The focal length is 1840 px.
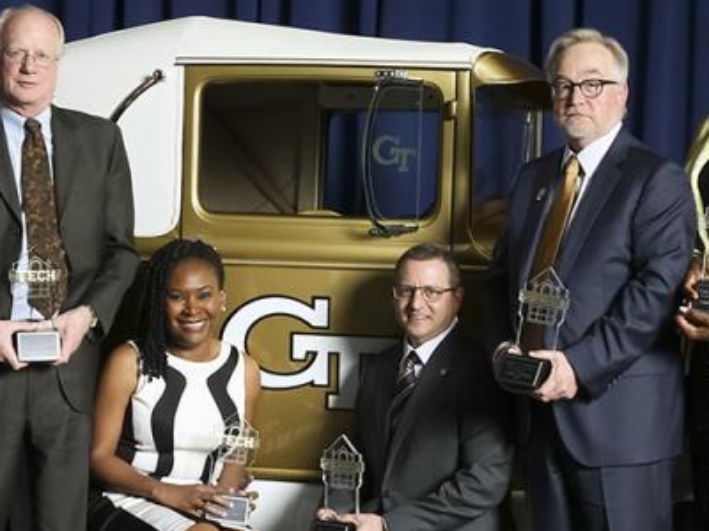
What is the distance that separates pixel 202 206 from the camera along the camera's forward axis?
5.14m

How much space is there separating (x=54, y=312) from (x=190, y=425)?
461 millimetres

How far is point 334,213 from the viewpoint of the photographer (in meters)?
5.08

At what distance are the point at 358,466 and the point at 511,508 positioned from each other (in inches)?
25.3

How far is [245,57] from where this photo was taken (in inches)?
201

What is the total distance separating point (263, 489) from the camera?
5.04 meters

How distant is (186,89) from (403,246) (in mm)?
762

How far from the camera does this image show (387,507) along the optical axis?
4716 millimetres

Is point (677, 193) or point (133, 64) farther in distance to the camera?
point (133, 64)

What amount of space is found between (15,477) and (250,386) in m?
0.66

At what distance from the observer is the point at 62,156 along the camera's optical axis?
479cm

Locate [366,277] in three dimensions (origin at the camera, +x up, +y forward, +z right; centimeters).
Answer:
(-3, 499, 3)

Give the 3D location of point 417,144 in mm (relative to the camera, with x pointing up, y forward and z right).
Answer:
(333, 5076, 173)

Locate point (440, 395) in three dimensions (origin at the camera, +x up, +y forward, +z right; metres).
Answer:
(-0.33, 4.70, 0.22)

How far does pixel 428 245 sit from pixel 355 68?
1.92 feet

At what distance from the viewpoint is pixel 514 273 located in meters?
4.59

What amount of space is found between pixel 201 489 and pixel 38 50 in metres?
1.20

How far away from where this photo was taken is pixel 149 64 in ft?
17.0

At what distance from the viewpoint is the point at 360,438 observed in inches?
194
